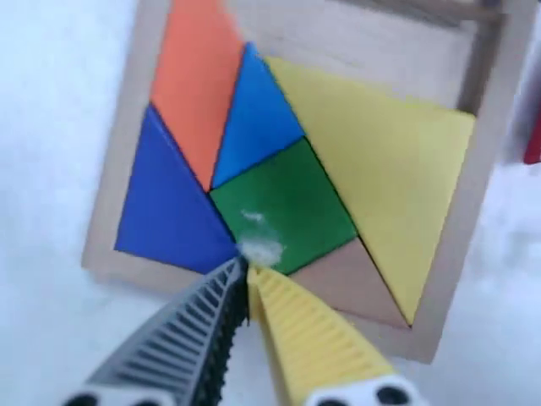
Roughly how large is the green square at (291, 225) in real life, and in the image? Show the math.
Real span ≈ 4.2 cm
Opposite edges: (257, 165), (312, 261)
Span in the image = sqrt((312 - 257)^2 + (261 - 165)^2) = 111 px
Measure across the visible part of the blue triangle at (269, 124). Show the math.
Real span ≈ 2.9 cm
Opposite edges: (229, 115), (304, 133)
Span in the image = sqrt((304 - 229)^2 + (133 - 115)^2) = 77 px
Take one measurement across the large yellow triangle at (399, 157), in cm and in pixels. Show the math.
Real span ≈ 5.5 cm
Opposite edges: (337, 191), (473, 118)
Span in the image = sqrt((473 - 337)^2 + (191 - 118)^2) = 154 px
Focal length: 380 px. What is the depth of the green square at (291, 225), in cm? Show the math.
Distance = focal length * real span / span in the image = 380 * 4.2 / 111 = 14.4 cm
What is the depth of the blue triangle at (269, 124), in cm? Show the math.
Distance = focal length * real span / span in the image = 380 * 2.9 / 77 = 14.3 cm
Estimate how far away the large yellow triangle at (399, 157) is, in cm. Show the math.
Distance = focal length * real span / span in the image = 380 * 5.5 / 154 = 13.6 cm
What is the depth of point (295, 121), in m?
0.142
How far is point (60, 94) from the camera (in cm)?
15.3
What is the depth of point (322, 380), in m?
0.082
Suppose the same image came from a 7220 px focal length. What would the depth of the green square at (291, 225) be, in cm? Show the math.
Distance = focal length * real span / span in the image = 7220 * 4.2 / 111 = 273.2 cm
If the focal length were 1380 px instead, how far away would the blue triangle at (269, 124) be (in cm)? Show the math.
Distance = focal length * real span / span in the image = 1380 * 2.9 / 77 = 52.0 cm
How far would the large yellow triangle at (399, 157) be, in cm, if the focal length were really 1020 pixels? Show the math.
Distance = focal length * real span / span in the image = 1020 * 5.5 / 154 = 36.4 cm
